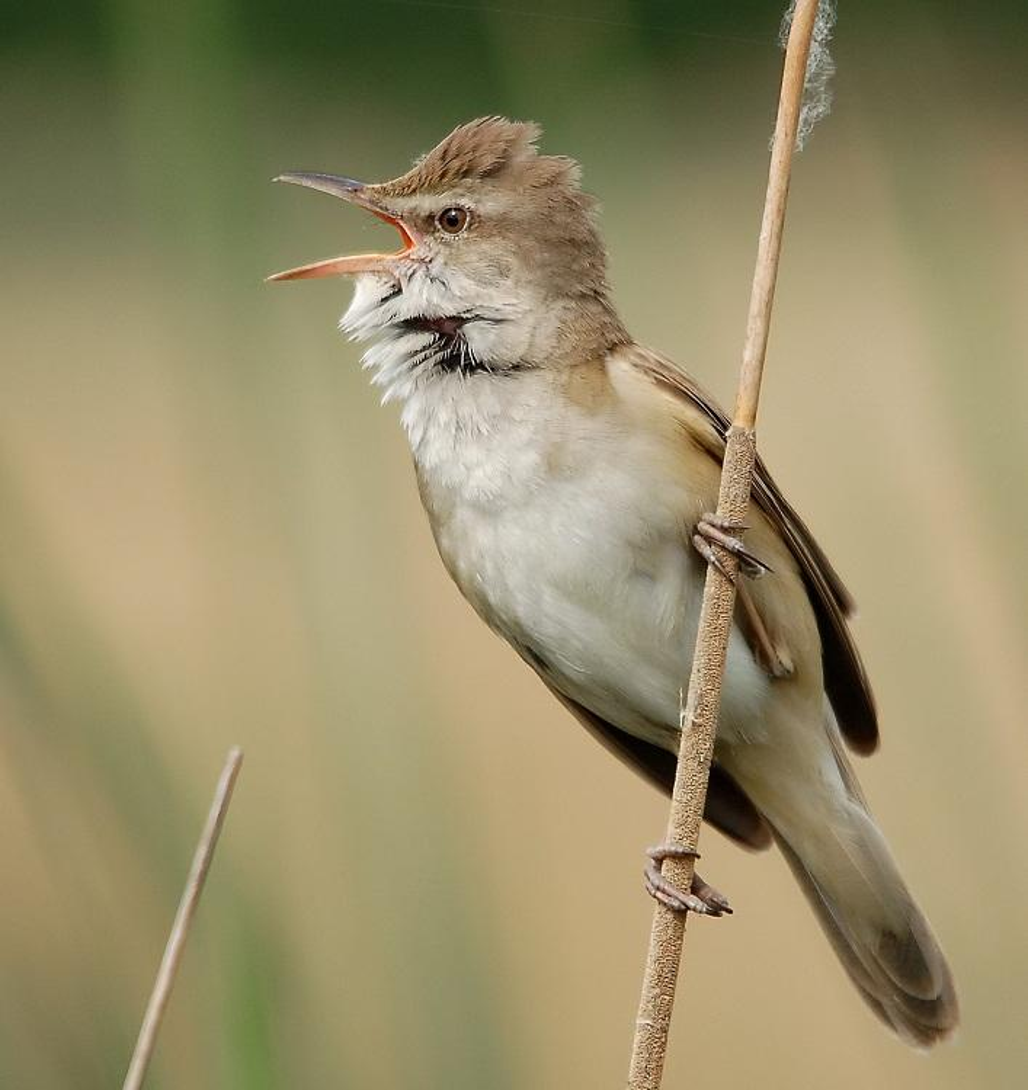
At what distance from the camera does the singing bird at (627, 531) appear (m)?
I'd estimate 0.385 m.
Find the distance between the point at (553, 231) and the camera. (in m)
Close to 0.399 m.
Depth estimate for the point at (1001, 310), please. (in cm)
I'd estimate 29.5 cm.
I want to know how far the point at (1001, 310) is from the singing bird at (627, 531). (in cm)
Around 10.3 cm, point to point.
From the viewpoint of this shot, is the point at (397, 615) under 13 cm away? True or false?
False
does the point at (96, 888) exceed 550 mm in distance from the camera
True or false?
False
